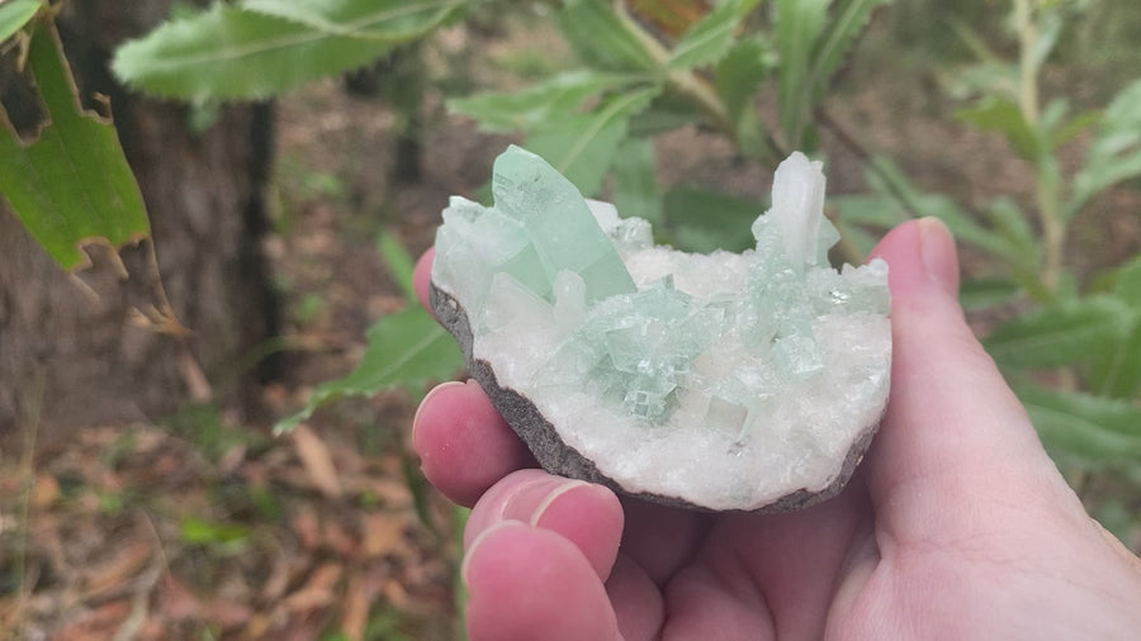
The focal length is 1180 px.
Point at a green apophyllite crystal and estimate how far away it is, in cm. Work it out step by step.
Position in the image: (558, 224)
Opposite edges: (500, 155), (614, 294)
Size in the image = sqrt((614 - 500)^2 + (294 - 155)^2) = 180 px
Real size: about 3.0 cm
Distance = focal length * real size / size in the image = 1180 * 3.0 / 180 = 19.7 cm
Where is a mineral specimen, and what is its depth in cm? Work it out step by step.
Position in the image: (668, 341)
Opposite edges: (432, 269), (881, 409)
Size in the image = sqrt((881 - 432)^2 + (409 - 269)^2) = 470 px
Real size: about 7.5 cm
Distance = focal length * real size / size in the image = 1180 * 7.5 / 470 = 18.8 cm
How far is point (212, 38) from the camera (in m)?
0.225
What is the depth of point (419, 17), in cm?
23.9
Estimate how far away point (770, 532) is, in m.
0.209
